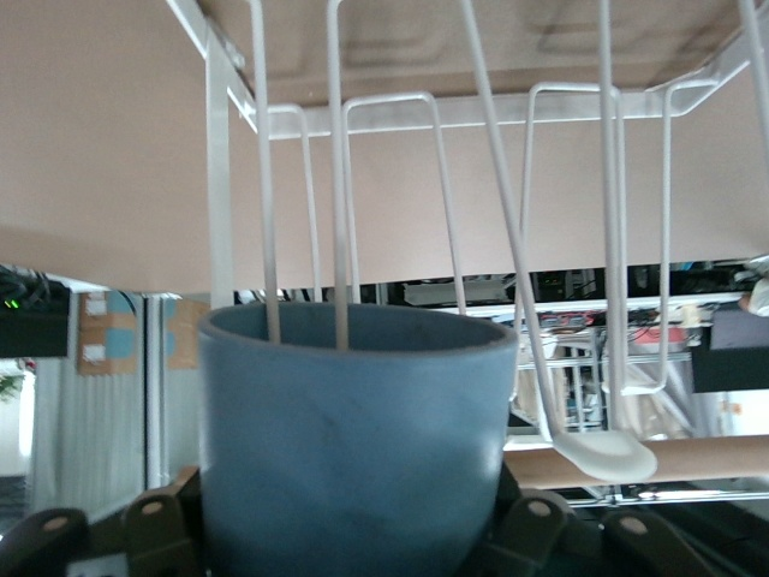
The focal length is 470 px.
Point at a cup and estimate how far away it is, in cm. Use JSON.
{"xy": [355, 445], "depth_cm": 7.9}
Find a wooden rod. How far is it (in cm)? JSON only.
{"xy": [685, 459], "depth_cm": 21.1}
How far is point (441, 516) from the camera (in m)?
0.086
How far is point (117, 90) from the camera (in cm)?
22.0
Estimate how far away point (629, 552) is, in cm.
9.4
